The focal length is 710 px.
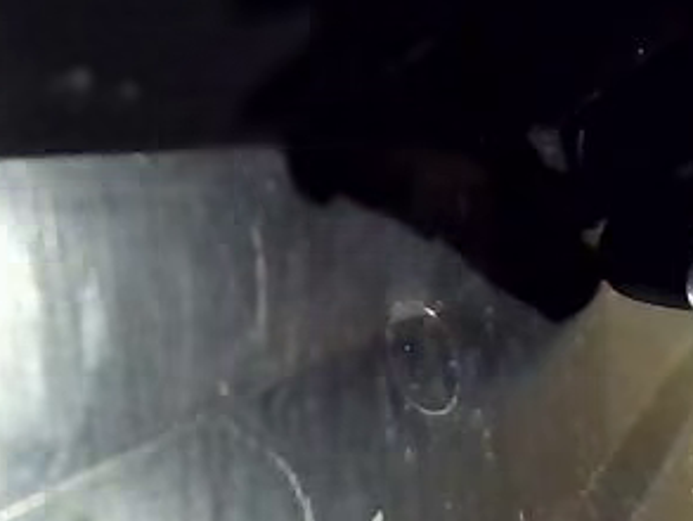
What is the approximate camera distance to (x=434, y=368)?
91 millimetres

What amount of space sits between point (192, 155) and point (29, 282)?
0.066 ft

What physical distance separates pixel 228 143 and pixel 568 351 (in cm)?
5.7

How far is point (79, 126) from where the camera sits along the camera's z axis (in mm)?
75

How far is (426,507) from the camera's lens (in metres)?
0.09

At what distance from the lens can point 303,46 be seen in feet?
0.28

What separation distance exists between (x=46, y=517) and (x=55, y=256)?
0.02 metres

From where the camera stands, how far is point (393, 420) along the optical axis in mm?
87

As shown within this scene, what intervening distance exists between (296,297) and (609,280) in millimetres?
50

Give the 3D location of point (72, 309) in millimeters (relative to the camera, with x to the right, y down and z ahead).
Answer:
(-25, 5, 72)

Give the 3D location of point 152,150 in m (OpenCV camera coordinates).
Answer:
(-0.019, -0.011, 0.079)

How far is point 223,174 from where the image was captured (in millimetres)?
82

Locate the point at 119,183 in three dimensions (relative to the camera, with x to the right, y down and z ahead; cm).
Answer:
(-2.2, -0.7, 7.6)

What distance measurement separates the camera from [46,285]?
72 millimetres

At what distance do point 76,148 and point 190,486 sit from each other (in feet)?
0.11

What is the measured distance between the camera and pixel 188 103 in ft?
0.26

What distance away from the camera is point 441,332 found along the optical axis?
93 millimetres
